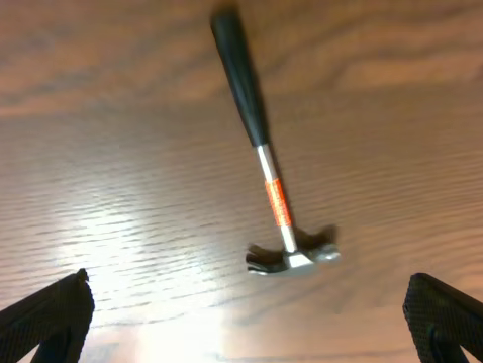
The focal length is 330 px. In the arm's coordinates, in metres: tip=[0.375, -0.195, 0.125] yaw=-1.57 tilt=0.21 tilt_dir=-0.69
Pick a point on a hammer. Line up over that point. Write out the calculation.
Hammer: at (307, 249)
Spot straight below the gripper: (219, 179)
Gap right in the picture ≈ 0.066 m
Gap up in the picture ≈ -0.056 m
Picture right, in the arm's axes = (cos(yaw), sin(yaw)) = (cos(-1.57), sin(-1.57)) = (0.001, -1.000)
Picture up, in the arm's axes = (-sin(yaw), cos(yaw)) = (1.000, 0.001)
Move = gap right · picture right + gap up · picture up = 0.066 · (0.001, -1.000) + (-0.056) · (1.000, 0.001) = (-0.056, -0.066) m
Target = tip + move = (0.375, -0.195) + (-0.056, -0.066) = (0.319, -0.261) m
Length of the move = √((-0.056)² + (-0.066)²) = 0.087 m
Lined up already (within 0.02 m)? 0.087 ≥ 0.02, so no
